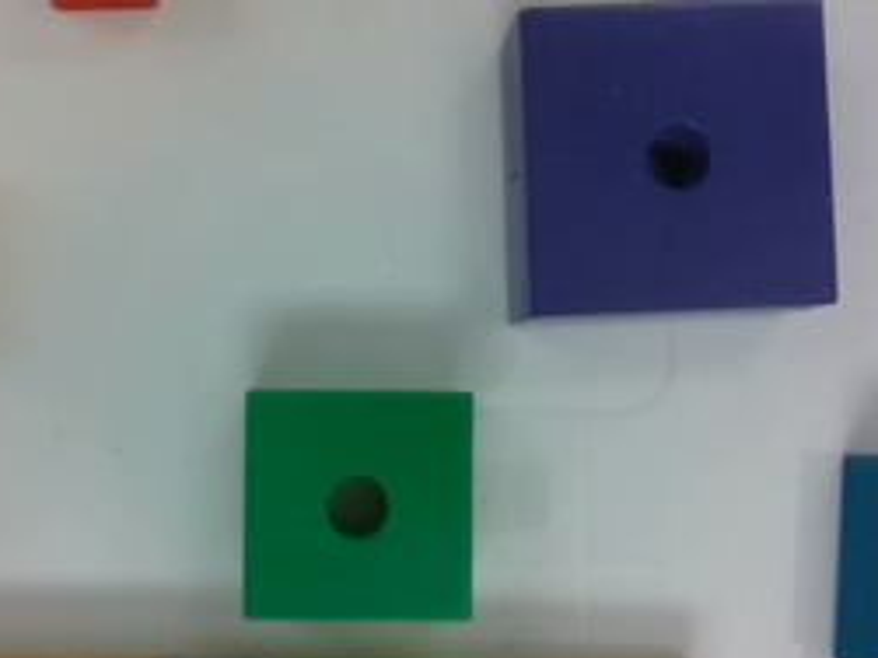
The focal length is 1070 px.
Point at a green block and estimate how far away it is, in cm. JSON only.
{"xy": [358, 477], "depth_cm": 27.4}
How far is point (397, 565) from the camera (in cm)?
26.8
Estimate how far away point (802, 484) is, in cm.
29.8
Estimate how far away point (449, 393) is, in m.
0.268
